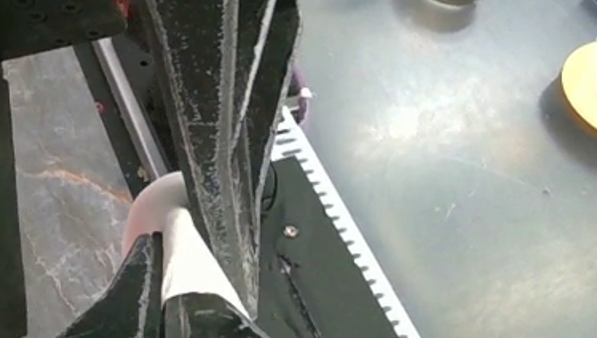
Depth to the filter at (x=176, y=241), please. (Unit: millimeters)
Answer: 133 mm
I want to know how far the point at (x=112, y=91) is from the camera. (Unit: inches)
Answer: 22 in
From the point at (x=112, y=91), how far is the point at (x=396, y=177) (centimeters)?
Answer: 24 cm
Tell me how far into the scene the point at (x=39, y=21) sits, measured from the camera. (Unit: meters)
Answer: 0.16 m
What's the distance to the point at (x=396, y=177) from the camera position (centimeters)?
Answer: 57 cm
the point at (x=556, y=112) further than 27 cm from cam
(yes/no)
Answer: yes
